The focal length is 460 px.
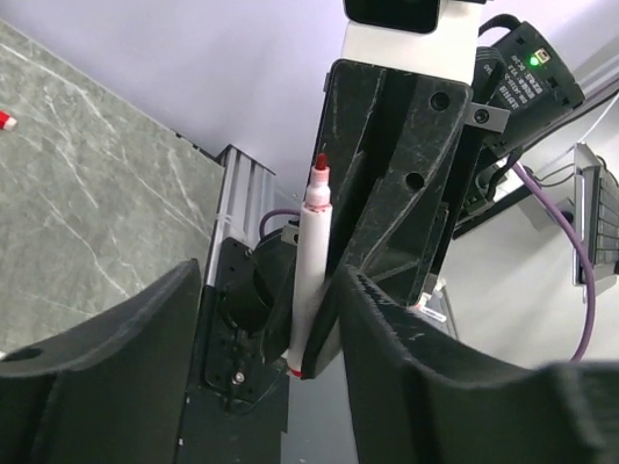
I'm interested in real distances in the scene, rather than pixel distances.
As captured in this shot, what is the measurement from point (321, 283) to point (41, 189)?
38.8 centimetres

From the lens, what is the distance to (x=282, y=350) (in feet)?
0.500

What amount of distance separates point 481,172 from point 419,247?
134 millimetres

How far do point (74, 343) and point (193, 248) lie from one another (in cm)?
46.6

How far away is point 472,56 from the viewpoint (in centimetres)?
18.3

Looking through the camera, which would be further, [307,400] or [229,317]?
[307,400]

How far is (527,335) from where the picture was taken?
124.1 centimetres

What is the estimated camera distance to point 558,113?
24.1cm

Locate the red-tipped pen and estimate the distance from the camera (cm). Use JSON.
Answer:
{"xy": [309, 268], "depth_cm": 15.1}

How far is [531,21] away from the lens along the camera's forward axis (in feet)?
2.012

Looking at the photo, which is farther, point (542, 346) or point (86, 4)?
point (542, 346)

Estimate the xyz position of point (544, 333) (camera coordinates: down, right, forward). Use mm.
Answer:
(270, 623, 1241)

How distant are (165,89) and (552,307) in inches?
41.27

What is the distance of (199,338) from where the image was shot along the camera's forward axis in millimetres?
464

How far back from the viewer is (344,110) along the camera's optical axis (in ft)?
0.599

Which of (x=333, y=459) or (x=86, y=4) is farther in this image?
(x=86, y=4)

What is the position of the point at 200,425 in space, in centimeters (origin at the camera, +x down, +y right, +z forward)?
(17.7, -10.0, 41.5)

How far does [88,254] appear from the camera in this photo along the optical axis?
0.430 meters
